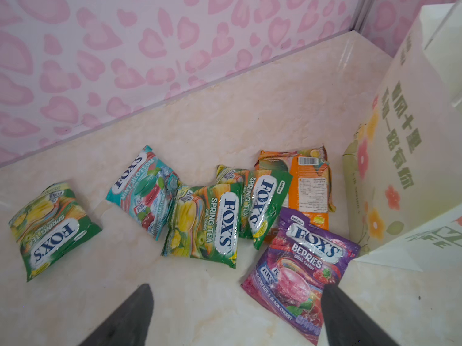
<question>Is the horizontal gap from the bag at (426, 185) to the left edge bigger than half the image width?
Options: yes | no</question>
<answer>yes</answer>
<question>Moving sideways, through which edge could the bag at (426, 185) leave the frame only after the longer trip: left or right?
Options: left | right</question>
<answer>left</answer>
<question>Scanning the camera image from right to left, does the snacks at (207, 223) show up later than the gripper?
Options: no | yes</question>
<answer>yes</answer>
